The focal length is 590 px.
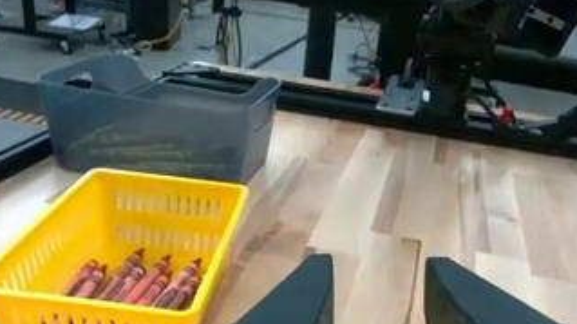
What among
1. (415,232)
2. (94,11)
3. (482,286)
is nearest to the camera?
(482,286)

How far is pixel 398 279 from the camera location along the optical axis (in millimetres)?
423

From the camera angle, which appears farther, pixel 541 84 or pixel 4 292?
pixel 541 84

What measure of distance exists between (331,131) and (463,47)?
18.4cm

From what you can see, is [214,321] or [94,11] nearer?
[214,321]

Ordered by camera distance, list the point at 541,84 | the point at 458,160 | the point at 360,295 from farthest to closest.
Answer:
the point at 541,84 > the point at 458,160 > the point at 360,295

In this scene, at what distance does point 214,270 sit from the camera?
0.319m

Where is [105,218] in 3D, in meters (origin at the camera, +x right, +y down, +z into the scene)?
(-0.128, 0.040, 0.423)

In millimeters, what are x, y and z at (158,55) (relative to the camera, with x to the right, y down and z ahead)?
(-913, -753, 4242)

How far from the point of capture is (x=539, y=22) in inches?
21.66

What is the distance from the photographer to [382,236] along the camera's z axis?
480 mm

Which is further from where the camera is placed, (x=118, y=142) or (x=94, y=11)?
(x=94, y=11)

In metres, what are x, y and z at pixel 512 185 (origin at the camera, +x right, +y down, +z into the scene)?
(0.235, 0.025, 0.598)

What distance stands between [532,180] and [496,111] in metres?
0.138

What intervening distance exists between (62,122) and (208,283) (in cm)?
28.7

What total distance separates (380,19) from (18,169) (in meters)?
0.705

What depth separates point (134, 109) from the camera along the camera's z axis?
500 millimetres

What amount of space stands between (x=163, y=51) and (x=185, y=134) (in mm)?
4042

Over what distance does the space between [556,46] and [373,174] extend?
216mm

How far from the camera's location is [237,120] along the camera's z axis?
0.495 metres

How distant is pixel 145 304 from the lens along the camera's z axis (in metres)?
0.364

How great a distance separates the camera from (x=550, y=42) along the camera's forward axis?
0.554m

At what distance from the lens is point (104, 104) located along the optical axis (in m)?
0.507
